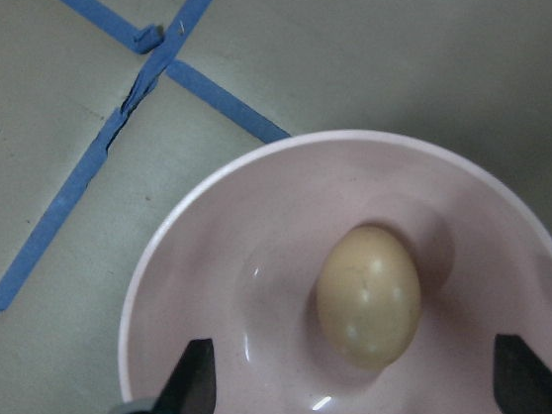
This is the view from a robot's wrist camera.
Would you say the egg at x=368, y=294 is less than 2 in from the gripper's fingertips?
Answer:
Yes
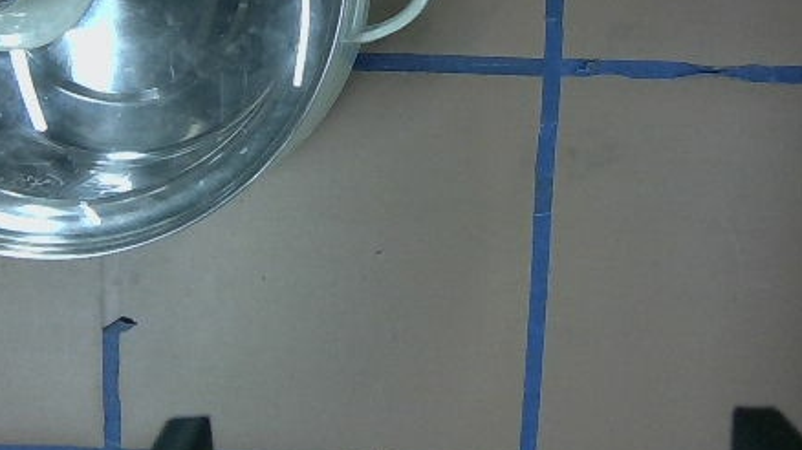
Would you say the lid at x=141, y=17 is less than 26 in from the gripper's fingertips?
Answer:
Yes
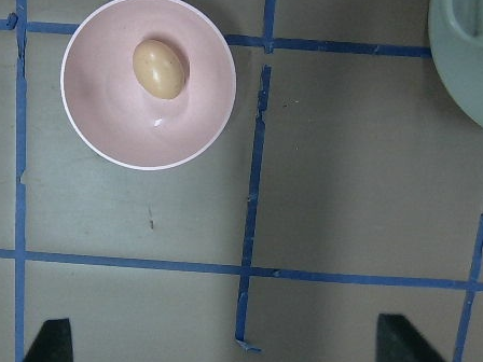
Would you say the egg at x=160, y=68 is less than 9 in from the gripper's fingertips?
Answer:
No
